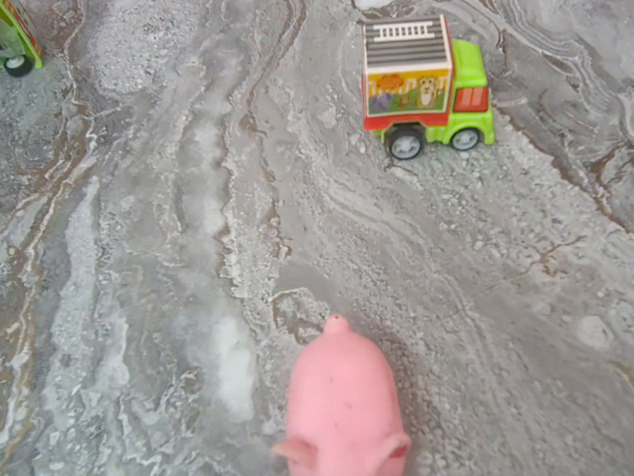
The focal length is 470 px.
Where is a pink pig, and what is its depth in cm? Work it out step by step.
Pixel: (345, 447)
Opposite edges: (287, 410), (410, 441)
Size in the image = √((410 - 287)² + (441 - 410)²) = 127 px
True size ≈ 3.2 cm
Distance = focal length · true size / size in the image = 470 · 3.2 / 127 = 11.8 cm
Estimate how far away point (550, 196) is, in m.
0.171
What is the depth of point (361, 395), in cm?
12.1
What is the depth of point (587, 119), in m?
0.185
